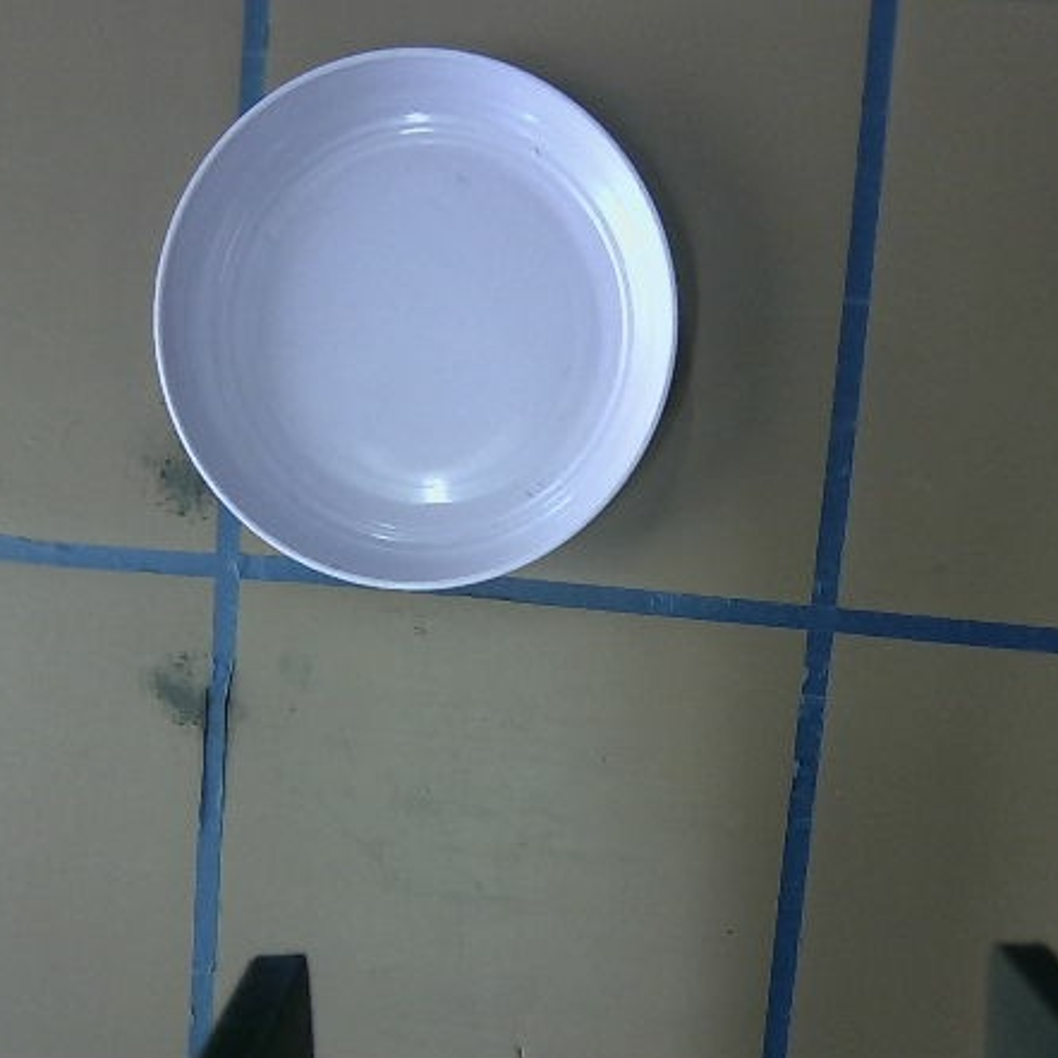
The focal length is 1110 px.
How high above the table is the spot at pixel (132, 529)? 0.0 inches
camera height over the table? 17.0 inches
